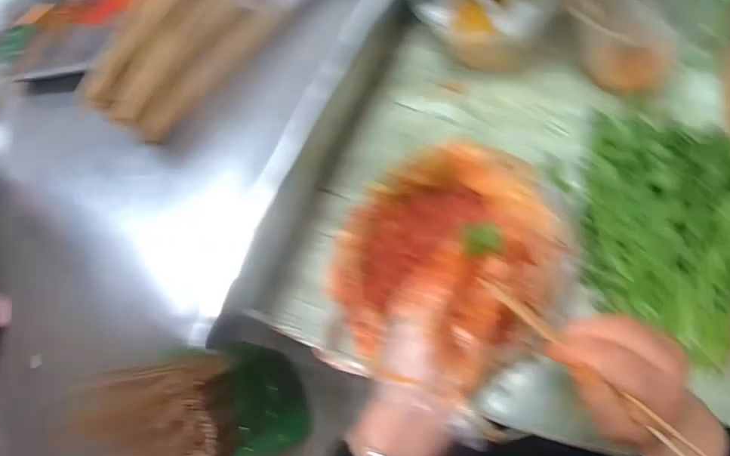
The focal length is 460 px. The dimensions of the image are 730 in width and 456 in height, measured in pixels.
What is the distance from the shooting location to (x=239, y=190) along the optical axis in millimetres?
503

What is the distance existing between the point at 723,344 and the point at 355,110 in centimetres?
47.4

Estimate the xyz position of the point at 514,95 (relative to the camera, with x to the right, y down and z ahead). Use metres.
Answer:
(0.177, -0.157, 0.517)

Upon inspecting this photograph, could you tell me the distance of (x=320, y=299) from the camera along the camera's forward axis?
0.48m

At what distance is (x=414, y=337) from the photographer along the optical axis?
12.53 inches

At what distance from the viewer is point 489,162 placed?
0.41 meters

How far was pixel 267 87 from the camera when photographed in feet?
1.58

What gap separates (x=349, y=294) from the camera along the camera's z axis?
0.42m

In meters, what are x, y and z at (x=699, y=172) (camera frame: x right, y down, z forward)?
(0.318, -0.044, 0.357)

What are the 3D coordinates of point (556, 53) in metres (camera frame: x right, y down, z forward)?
(0.221, -0.200, 0.476)

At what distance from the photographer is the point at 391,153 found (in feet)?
1.69

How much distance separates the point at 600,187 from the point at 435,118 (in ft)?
0.69

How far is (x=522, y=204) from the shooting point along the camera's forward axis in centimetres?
39.8

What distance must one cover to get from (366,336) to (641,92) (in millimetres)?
403

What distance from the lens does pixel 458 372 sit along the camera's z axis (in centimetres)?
31.7
